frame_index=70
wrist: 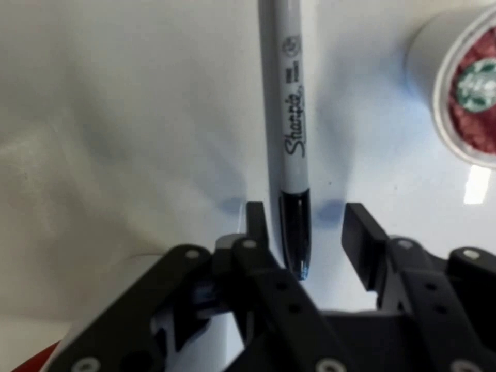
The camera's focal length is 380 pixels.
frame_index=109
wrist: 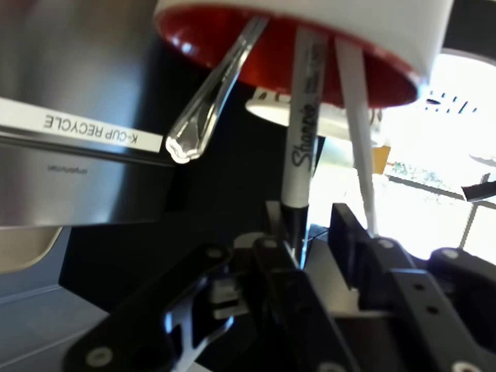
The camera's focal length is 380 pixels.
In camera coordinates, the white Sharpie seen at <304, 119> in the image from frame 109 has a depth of 5.6 in.
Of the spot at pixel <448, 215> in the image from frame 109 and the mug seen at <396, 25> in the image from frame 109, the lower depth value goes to the mug seen at <396, 25> in the image from frame 109.
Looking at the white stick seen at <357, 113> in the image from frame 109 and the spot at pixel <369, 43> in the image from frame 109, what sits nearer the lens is the spot at pixel <369, 43> in the image from frame 109.
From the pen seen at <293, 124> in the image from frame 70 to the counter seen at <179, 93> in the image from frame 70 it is 1.9 in.
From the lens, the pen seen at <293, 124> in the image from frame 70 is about 5.9 in away.
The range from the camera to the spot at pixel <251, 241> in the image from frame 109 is 5.4 in.
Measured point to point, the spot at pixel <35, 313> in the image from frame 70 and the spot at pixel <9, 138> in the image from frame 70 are 4.3 in apart.
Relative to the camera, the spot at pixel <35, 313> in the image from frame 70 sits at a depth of 8.6 in.
